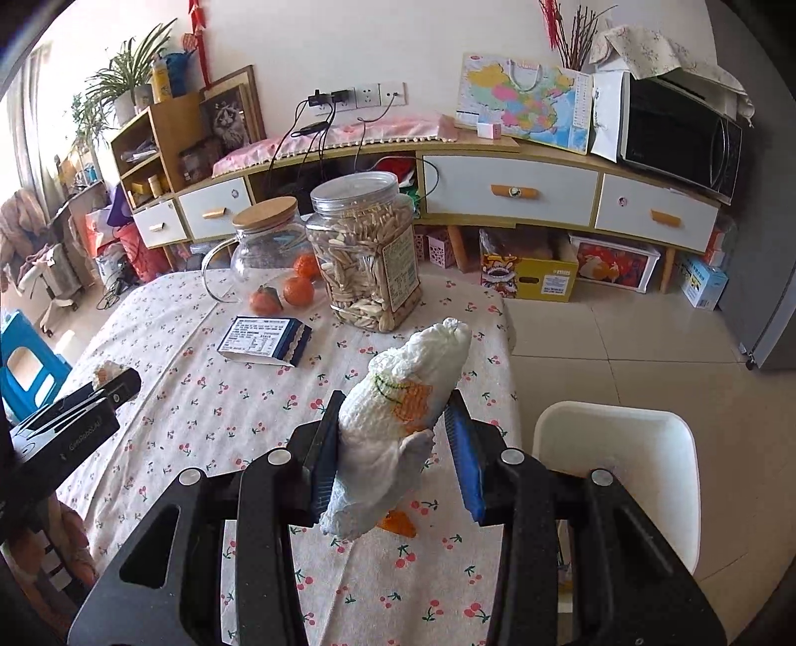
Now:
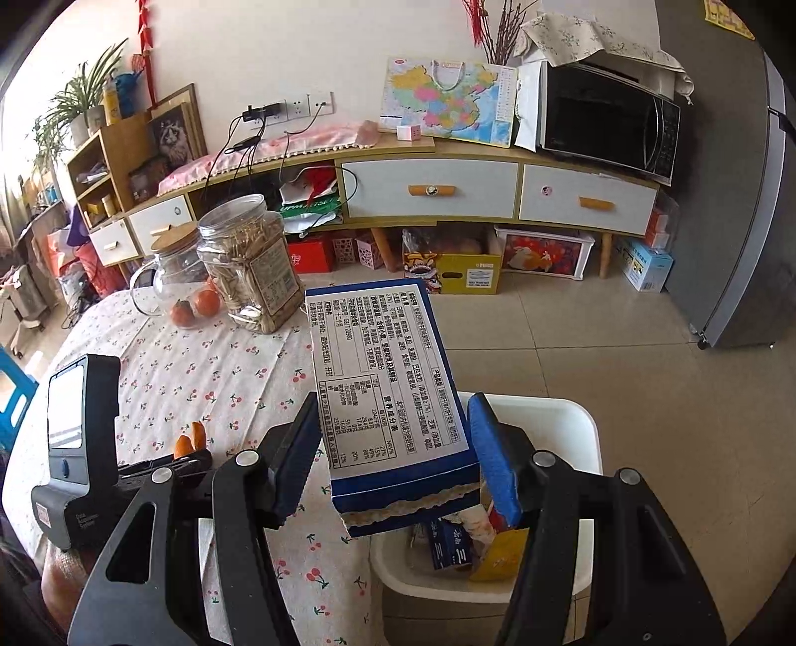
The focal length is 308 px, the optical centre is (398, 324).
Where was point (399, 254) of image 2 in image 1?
[473, 254]
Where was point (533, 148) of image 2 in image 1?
[612, 157]
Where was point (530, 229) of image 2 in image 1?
[602, 238]
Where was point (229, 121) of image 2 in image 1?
[293, 104]
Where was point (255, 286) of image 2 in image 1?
[384, 277]
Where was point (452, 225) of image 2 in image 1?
[529, 228]
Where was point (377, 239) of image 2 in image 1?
[452, 237]
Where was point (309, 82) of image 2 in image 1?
[379, 72]
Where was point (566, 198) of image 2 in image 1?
[639, 210]
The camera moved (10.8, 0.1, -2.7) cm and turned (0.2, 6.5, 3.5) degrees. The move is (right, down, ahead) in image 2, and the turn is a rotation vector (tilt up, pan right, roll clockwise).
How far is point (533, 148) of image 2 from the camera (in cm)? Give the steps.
Match in image 1: (612, 157)
Lens distortion: too large to triangulate
Estimated depth: about 63.0 cm
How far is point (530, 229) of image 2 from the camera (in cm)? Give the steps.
Match in image 1: (602, 238)
Lens distortion: too large to triangulate
Estimated depth: about 85.1 cm
